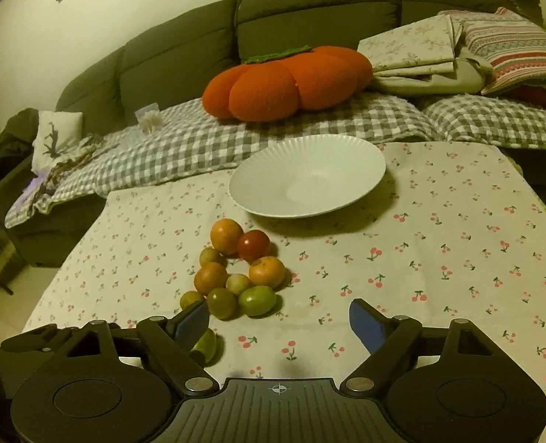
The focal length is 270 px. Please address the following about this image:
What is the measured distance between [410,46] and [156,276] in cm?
70.1

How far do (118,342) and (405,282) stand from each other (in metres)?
0.232

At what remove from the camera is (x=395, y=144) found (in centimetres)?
38.7

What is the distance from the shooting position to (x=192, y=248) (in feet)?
1.130

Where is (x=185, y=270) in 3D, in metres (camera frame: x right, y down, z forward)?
(-0.106, 0.058, 0.317)

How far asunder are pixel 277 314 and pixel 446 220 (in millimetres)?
215

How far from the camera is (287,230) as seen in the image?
0.329 meters

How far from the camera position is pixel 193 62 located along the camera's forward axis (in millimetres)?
889

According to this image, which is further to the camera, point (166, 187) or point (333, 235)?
point (166, 187)

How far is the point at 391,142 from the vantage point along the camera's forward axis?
393 millimetres

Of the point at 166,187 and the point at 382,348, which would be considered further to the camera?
the point at 166,187

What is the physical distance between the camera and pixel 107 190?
1.893ft

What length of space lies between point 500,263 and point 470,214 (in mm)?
79

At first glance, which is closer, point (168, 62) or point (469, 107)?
point (469, 107)

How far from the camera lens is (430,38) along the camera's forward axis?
45.6 centimetres

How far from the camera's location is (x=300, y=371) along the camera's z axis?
190 mm

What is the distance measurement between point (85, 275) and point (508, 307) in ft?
1.835

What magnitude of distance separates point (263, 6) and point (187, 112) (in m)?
0.507

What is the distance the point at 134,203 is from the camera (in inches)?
20.30

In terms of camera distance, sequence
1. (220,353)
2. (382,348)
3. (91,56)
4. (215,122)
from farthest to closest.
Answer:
(91,56)
(215,122)
(220,353)
(382,348)

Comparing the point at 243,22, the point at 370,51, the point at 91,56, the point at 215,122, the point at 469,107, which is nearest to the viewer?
the point at 469,107

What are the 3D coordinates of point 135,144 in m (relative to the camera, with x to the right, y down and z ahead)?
(-0.351, -0.201, 0.621)

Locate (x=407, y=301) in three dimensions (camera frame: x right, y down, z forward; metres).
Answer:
(0.117, 0.068, 0.212)
